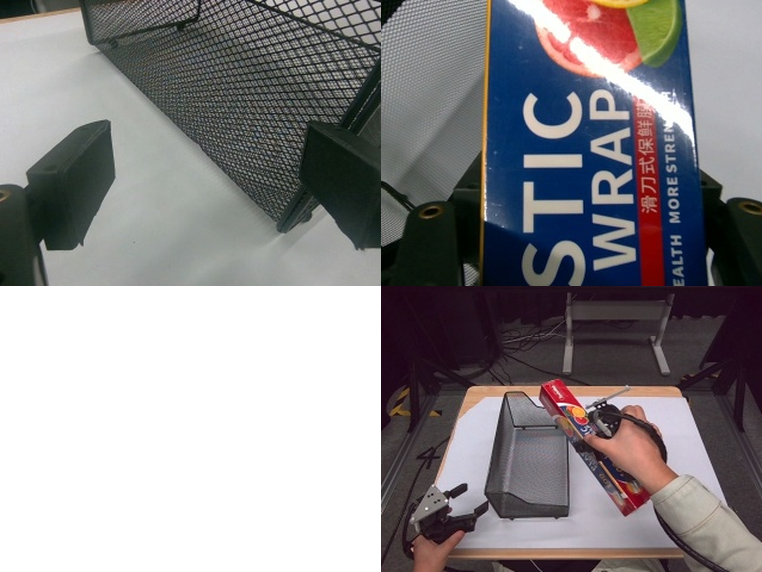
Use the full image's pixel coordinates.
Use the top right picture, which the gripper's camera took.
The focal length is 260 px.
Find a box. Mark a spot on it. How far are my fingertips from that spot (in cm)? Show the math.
Where the fingertips would meet: at (573, 158), depth ≈ 11.2 cm
Box: at (587, 165), depth ≈ 7.0 cm
Forward = object depth - fingertip depth = 7.0 - 11.2 = -4.2 cm
Right of the fingertips ≈ 0.0 cm
Down from the fingertips ≈ 0.0 cm
Straight-line distance = √(forward² + right² + down²) = √((-4.2)² + 0.0² + 0.0²) = 4.2 cm
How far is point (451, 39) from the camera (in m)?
0.363
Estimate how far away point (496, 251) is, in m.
0.067
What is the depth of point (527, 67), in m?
0.074
